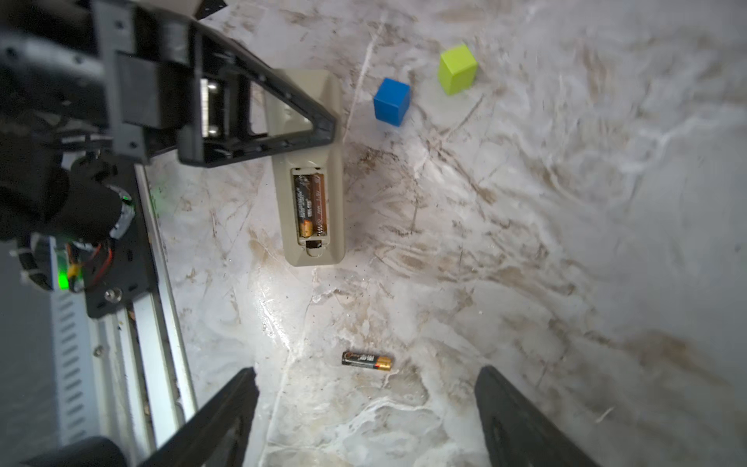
- If the robot moves its gripper to the left, does the gripper head away from the green cube seen at (457, 69)? Answer yes or no.
- yes
- Picture-wise, does getting the battery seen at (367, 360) to the green cube seen at (457, 69) require moving it down or up?
- up
- In the frame, which way do you look from the battery to find the blue cube seen at (392, 96): down or up?
- up
- Would you say the blue cube seen at (392, 96) is to the left of my fingertips? Answer yes or no.
- no
